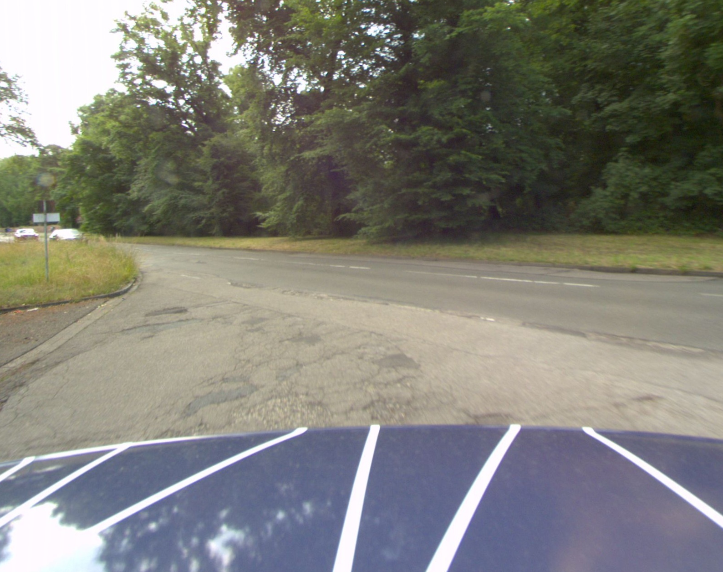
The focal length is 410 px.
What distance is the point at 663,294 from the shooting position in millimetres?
8351

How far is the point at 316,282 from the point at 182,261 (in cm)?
1000

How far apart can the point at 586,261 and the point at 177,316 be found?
36.0ft

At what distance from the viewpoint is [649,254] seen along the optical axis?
484 inches

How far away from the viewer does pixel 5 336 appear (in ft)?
23.9

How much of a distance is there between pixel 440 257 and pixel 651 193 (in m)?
9.37

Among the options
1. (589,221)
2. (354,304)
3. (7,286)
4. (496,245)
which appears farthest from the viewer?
(589,221)

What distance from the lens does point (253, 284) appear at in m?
11.1

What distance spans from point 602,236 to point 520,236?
141 inches

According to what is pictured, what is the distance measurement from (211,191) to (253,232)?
7.81 m

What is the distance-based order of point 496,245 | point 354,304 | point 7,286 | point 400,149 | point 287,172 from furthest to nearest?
point 287,172 → point 496,245 → point 400,149 → point 7,286 → point 354,304

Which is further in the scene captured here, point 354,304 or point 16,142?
point 16,142

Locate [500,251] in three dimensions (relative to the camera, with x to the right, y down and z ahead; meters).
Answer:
(5.00, -1.24, 14.72)

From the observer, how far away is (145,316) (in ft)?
27.9

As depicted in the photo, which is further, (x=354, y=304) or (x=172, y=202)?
(x=172, y=202)

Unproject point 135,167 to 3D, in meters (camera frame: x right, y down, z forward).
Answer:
(-23.41, -12.37, 42.48)

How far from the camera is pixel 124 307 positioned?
31.2 ft

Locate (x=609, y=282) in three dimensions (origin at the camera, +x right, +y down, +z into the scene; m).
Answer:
(6.05, -0.10, 9.99)

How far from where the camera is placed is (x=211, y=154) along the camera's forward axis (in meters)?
29.3

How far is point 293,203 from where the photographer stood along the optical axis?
2657 cm

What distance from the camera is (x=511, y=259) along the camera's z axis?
1330 centimetres

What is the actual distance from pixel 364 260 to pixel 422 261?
2.87 metres

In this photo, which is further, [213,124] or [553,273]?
[213,124]
